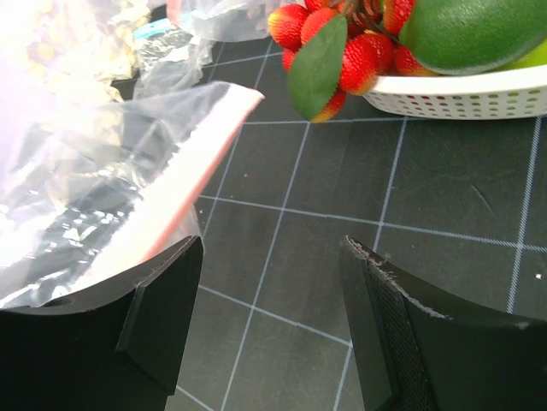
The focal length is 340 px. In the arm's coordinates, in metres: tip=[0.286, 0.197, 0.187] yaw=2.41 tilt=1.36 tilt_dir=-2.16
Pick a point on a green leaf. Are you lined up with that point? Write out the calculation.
Green leaf: pixel (316, 73)
Where the gripper would land if lowered straight down: (381, 301)
Offset right in the image ≈ 0.008 m (measured parallel to the ground, though from here the point appears left of the landing spot)
Offset up in the image ≈ 0.142 m
Image right, in the arm's axes = (cos(yaw), sin(yaw)) = (cos(2.41), sin(2.41)) = (-0.744, 0.668)
Image up, in the arm's axes = (-sin(yaw), cos(yaw)) = (-0.668, -0.744)
Move = offset right × image right + offset up × image up = 0.008 × (-0.744, 0.668) + 0.142 × (-0.668, -0.744) = (-0.101, -0.100) m
Target = tip + move = (0.286, 0.197) + (-0.101, -0.100) = (0.185, 0.097) m
Length of the move = √((-0.101)² + (-0.100)²) = 0.142 m
Lined up (within 0.02 m)? 0.142 ≥ 0.02, so no
